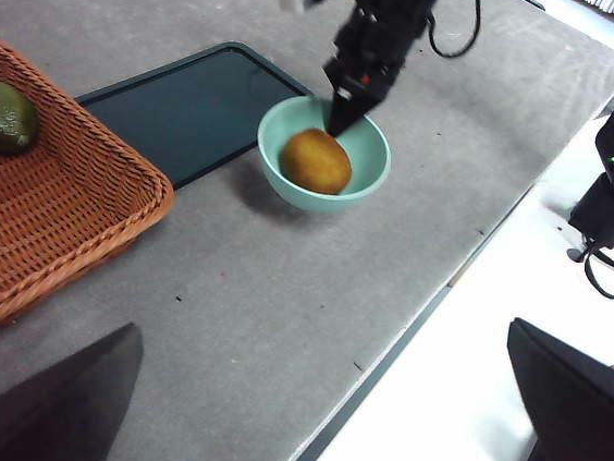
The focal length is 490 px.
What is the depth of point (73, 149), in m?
0.449
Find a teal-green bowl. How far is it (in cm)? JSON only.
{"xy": [298, 113], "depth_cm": 48.8}
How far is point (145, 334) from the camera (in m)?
0.386
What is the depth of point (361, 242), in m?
0.491
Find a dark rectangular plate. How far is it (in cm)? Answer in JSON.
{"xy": [192, 111], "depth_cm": 56.3}
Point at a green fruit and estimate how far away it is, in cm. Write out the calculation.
Position in the image: (5, 117)
Opposite edges: (4, 83), (4, 153)
Apparent size = 153 - 83 = 70 px
Real size ≈ 6.3 cm
Depth = focal length * real size / apparent size = 490 * 6.3 / 70 = 44.1 cm
